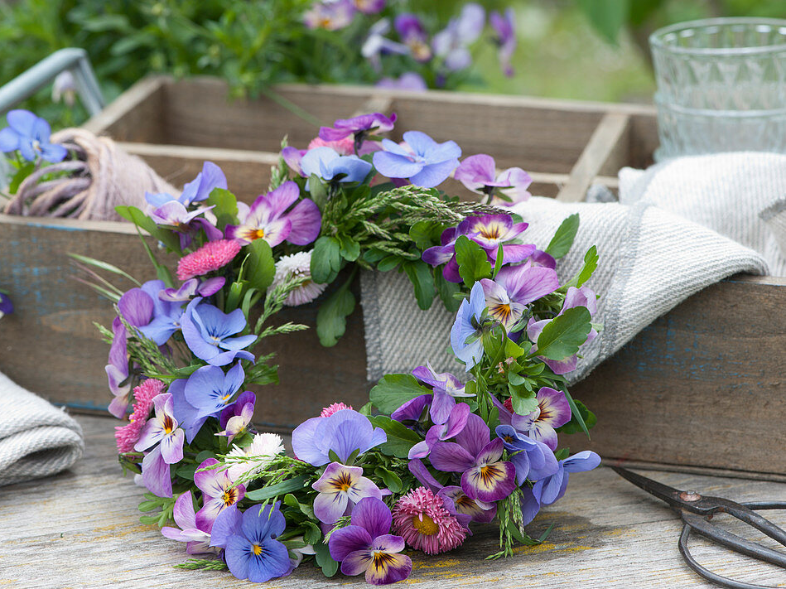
> Tell me which of the metal crate handle at [23, 92] and the wooden crate compartment is more distant from the lens. Tell me briefly.
Farther: the metal crate handle
> Tell me which of the ball of twine at [86, 181] and the flower wreath is more distant from the lens. Tell me briefly.
Farther: the ball of twine
> Tell me which of pixel [667, 457] and pixel [323, 60] is more distant from the lens. Tell me briefly.
Farther: pixel [323, 60]
> How far does the camera sit from the gray fabric napkin at [627, 256] in cm? Tell me briefly.
Roughly 65.2 cm from the viewpoint.
> From this vantage point, how far off is pixel [311, 263] in cm? Tell me briefly.
64.6 cm from the camera.
> the depth at pixel [223, 509] in cm? Answer in a sentence.
The camera is 60.4 cm from pixel [223, 509].
